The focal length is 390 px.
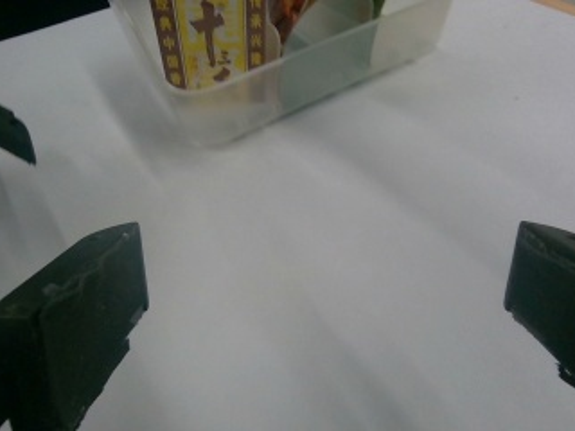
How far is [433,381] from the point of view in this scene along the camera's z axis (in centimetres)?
16.4

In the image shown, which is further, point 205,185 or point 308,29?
point 308,29

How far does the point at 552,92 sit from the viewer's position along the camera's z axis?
0.885 ft

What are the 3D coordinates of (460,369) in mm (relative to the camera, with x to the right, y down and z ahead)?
(74, 66, 166)

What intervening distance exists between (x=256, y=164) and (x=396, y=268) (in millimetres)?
109

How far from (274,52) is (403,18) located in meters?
0.096

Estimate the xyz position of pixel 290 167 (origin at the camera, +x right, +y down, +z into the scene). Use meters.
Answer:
(0.002, -0.030, 0.245)

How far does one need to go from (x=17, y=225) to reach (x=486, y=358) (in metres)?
0.264

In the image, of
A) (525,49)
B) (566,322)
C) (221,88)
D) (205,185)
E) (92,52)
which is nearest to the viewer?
(566,322)

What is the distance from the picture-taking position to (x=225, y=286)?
0.199m

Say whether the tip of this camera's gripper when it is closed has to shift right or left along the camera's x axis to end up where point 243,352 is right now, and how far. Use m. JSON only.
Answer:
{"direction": "left", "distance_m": 0.030}

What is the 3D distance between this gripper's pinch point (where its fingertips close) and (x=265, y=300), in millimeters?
91

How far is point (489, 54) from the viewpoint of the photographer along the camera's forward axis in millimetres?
303

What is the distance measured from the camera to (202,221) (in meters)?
0.226

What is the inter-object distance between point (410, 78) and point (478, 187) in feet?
0.366

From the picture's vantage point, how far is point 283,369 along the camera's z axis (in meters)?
0.173

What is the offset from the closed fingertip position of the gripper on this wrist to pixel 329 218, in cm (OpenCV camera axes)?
(1.4, -0.5, 10.7)

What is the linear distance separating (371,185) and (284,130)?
7.4 centimetres

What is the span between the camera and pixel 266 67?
22.5cm

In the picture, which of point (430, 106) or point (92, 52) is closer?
point (430, 106)

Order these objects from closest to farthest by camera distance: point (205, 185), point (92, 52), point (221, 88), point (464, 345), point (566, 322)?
1. point (566, 322)
2. point (464, 345)
3. point (221, 88)
4. point (205, 185)
5. point (92, 52)

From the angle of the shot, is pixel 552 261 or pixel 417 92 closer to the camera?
pixel 552 261

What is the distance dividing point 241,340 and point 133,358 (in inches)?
1.99

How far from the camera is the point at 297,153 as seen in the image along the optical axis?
0.252m

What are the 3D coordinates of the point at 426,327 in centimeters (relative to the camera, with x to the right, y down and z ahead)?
(6.4, 5.1, 17.8)

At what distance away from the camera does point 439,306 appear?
0.602ft

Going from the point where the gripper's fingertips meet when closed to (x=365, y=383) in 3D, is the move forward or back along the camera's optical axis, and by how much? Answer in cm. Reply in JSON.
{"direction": "forward", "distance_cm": 5.4}
